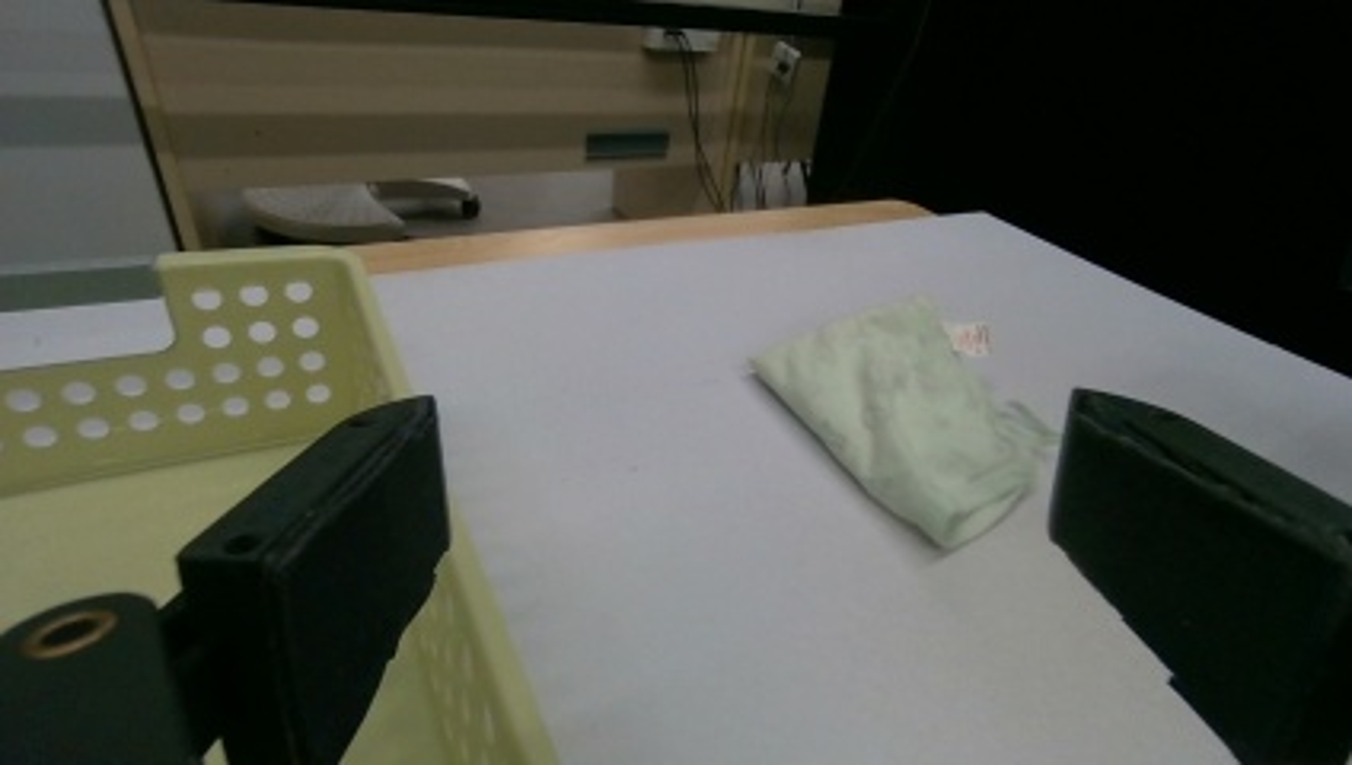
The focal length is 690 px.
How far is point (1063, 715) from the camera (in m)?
0.228
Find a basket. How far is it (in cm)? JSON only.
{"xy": [148, 438], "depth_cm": 26.3}
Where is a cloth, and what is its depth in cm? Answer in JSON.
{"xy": [872, 377], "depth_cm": 35.2}
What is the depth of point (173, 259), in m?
0.246
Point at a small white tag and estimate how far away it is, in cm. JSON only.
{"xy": [970, 333], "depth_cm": 45.7}
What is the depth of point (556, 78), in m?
1.435
